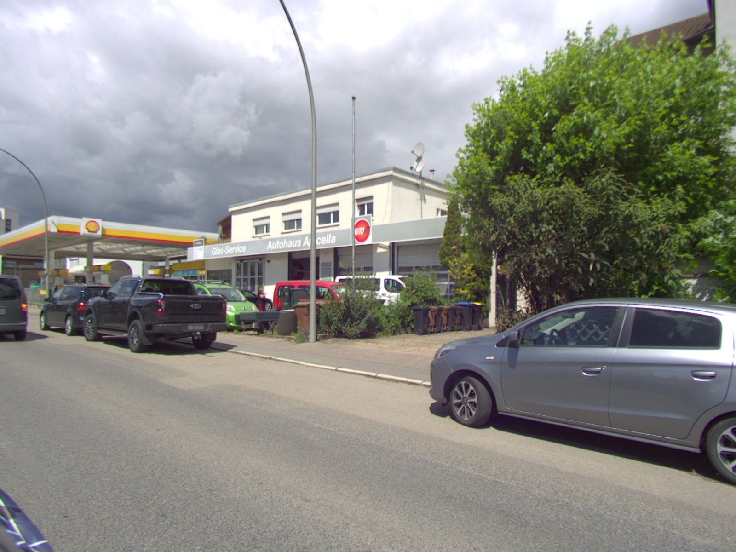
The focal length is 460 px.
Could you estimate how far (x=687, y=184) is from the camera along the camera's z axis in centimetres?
835

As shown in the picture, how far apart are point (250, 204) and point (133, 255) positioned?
26.1 m

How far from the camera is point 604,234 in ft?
25.1

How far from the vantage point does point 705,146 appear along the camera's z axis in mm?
7913

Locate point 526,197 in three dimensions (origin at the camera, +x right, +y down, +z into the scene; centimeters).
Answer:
(301, -145, 876)

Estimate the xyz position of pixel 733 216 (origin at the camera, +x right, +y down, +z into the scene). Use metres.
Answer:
(6.33, -0.99, 7.98)

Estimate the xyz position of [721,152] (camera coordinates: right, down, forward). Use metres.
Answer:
(6.87, -2.33, 8.98)

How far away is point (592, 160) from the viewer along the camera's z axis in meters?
8.58

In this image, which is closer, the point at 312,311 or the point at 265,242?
the point at 312,311

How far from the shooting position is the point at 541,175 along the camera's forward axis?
9.16 m

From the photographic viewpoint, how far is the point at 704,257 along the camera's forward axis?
8413 millimetres

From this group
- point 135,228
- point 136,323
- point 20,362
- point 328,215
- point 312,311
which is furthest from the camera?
point 135,228

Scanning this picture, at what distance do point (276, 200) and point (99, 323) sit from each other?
724 inches

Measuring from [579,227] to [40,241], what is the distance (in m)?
41.6

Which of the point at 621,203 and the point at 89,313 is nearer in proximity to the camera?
the point at 621,203

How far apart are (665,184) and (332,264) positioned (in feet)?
63.7

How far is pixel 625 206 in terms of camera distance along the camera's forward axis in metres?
7.17

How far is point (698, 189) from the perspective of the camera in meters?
8.47

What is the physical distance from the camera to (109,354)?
1065 cm

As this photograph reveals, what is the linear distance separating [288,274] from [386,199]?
29.1 ft

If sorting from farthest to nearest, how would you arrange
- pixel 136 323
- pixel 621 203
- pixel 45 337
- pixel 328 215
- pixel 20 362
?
pixel 328 215, pixel 45 337, pixel 136 323, pixel 20 362, pixel 621 203

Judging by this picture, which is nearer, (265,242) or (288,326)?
(288,326)

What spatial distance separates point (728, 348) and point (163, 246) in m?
41.8
